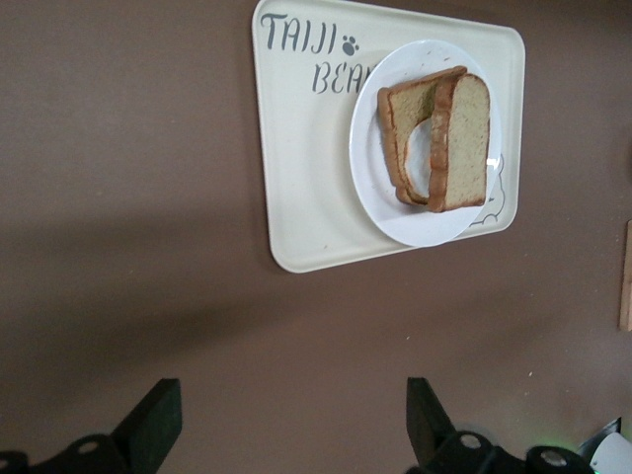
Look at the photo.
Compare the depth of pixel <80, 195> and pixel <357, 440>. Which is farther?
pixel <357, 440>
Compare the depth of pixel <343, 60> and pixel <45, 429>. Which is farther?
pixel <343, 60>
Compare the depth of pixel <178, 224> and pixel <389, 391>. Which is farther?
pixel <389, 391>
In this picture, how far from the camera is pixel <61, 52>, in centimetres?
28.2 cm
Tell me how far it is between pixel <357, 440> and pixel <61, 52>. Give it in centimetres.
50.7 cm
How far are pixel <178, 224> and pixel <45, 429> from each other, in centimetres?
20.1 cm
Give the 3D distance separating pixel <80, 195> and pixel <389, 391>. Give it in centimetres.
41.7 cm
